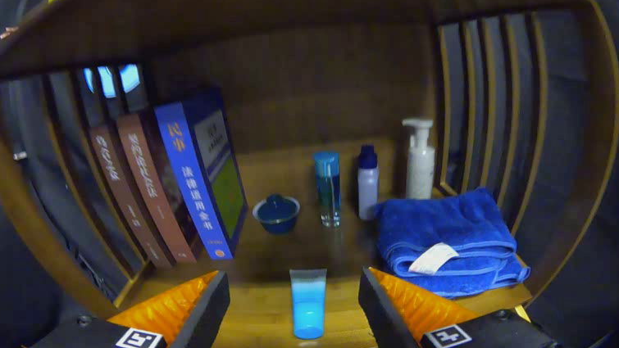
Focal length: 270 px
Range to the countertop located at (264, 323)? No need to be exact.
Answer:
Roughly 26 centimetres
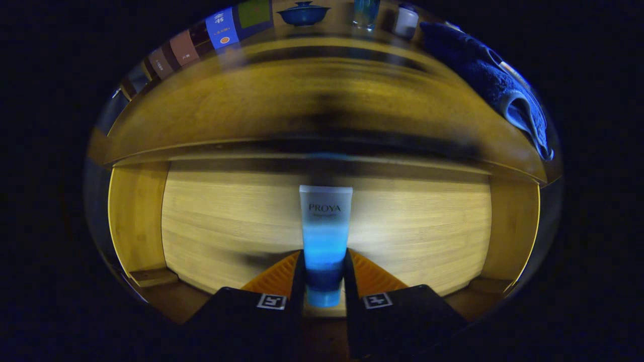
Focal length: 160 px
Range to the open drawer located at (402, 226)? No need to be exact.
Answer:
Roughly 14 centimetres
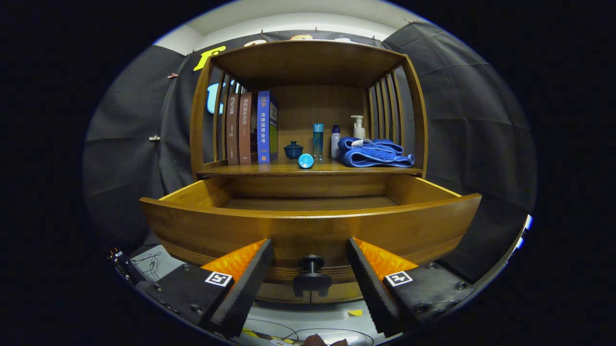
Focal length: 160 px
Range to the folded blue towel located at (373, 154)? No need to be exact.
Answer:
Roughly 34 centimetres
